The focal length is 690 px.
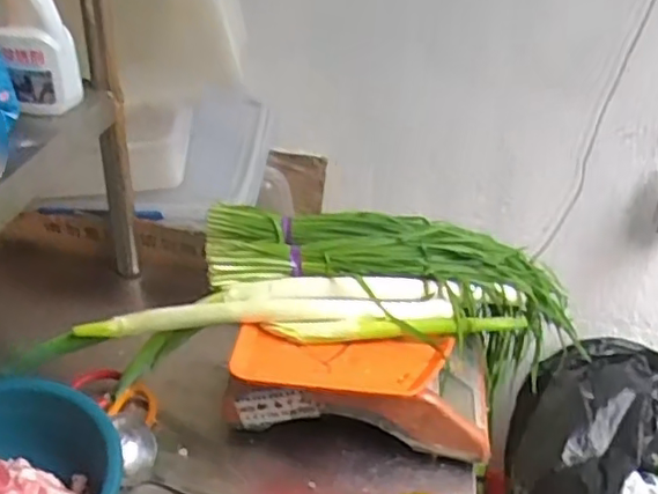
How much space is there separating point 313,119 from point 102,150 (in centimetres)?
38.0

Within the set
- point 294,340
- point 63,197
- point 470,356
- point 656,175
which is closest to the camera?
point 294,340

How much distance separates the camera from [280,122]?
45.34 inches

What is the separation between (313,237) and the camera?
2.774ft

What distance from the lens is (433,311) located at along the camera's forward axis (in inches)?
30.22

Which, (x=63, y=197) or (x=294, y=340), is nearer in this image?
(x=294, y=340)

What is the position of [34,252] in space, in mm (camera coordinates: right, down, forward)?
(-426, 8, 995)

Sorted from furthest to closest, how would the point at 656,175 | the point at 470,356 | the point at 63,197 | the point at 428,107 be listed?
the point at 656,175 > the point at 428,107 > the point at 63,197 > the point at 470,356

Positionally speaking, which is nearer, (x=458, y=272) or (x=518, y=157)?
(x=458, y=272)

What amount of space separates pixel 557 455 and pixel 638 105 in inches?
23.36

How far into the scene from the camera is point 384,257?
2.631ft

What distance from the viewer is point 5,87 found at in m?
0.697

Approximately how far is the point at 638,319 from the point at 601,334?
74mm

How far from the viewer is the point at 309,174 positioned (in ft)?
4.091

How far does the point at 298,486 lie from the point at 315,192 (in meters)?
0.646

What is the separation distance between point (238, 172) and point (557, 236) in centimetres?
57.6

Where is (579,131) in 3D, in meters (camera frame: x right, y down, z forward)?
(0.422, -0.195, 1.171)

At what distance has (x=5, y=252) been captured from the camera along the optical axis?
0.992 metres

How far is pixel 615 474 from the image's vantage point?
1018 millimetres

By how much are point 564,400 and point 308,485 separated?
59.4 cm

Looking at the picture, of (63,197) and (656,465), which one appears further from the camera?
(656,465)

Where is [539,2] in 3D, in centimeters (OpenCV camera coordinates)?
(29.2, -33.9, 96.6)

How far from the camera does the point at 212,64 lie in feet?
3.437
